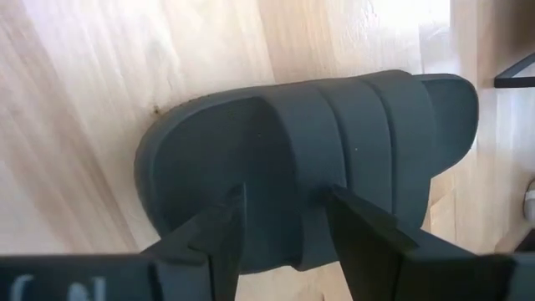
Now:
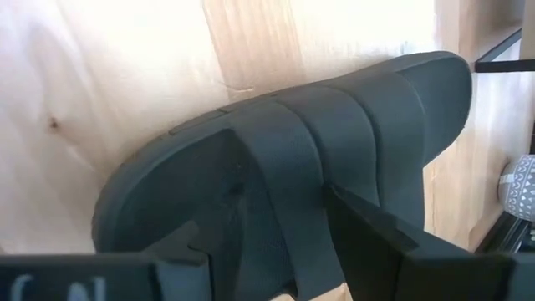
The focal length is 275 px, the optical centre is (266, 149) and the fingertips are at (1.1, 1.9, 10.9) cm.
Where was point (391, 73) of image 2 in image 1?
[413, 79]
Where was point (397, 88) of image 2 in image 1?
[414, 90]
